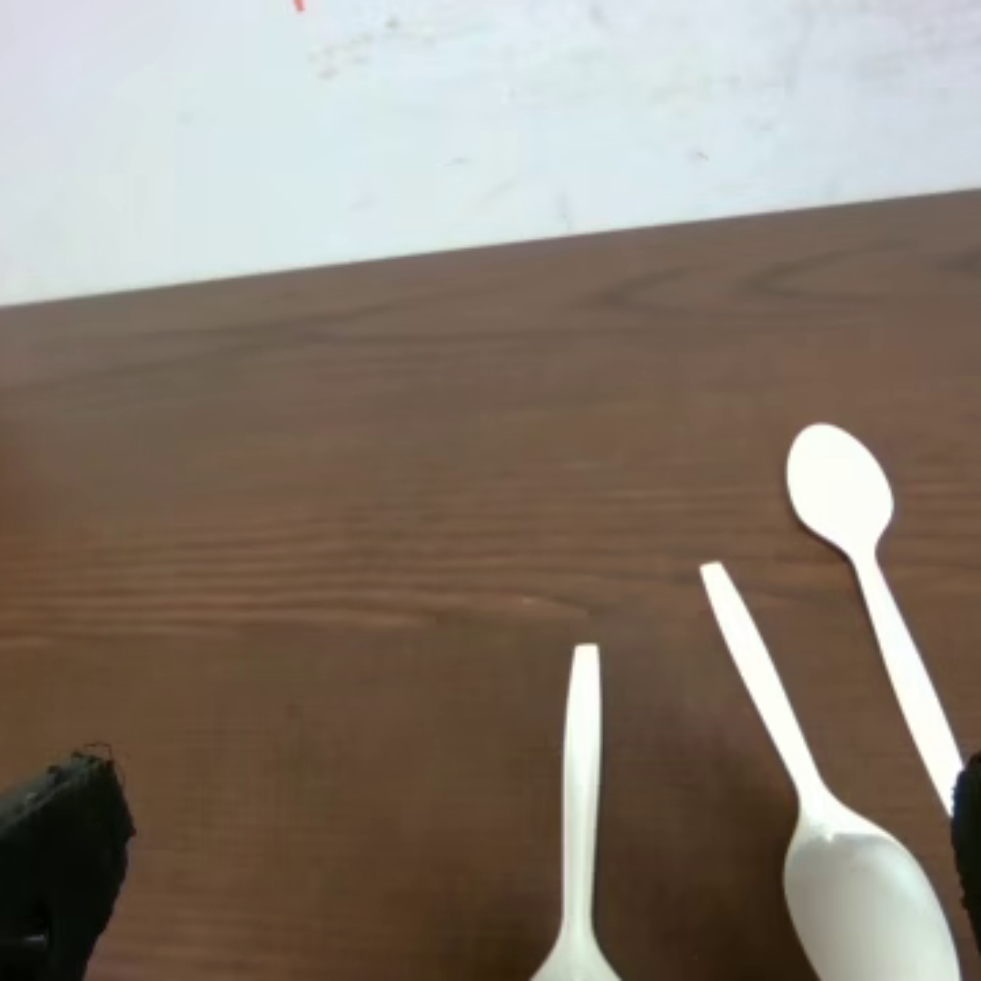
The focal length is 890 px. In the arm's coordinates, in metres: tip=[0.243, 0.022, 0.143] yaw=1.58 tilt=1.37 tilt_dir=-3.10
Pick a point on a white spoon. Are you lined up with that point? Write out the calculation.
White spoon: at (840, 494)
Going straight down, the gripper lands: below the image
Error right in the image: about 0.101 m
Error up in the image: about 0.221 m
Image right, in the arm's axes = (cos(yaw), sin(yaw)) = (cos(1.58), sin(1.58)) = (-0.009, 1.000)
Image up, in the arm's axes = (-sin(yaw), cos(yaw)) = (-1.000, -0.009)
Move = error right * image right + error up * image up = 0.101 * (-0.009, 1.000) + 0.221 * (-1.000, -0.009) = (-0.222, 0.099) m
New position = tip + move = (0.243, 0.022) + (-0.222, 0.099) = (0.021, 0.121) m
Length of the move = sqrt((-0.222)^2 + 0.099^2) = 0.243 m
Lined up (within 0.02 m)? 0.243 >= 0.02, so no
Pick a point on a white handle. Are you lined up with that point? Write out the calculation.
White handle: at (914, 690)
Going straight down, the gripper lands: below the image
Error right in the image: about 0.100 m
Error up in the image: about 0.129 m
Image right, in the arm's axes = (cos(yaw), sin(yaw)) = (cos(1.58), sin(1.58)) = (-0.009, 1.000)
Image up, in the arm's axes = (-sin(yaw), cos(yaw)) = (-1.000, -0.009)
Move = error right * image right + error up * image up = 0.100 * (-0.009, 1.000) + 0.129 * (-1.000, -0.009) = (-0.130, 0.099) m
New position = tip + move = (0.243, 0.022) + (-0.130, 0.099) = (0.113, 0.121) m
Length of the move = sqrt((-0.130)^2 + 0.099^2) = 0.163 m
Lined up (within 0.02 m)? 0.163 >= 0.02, so no
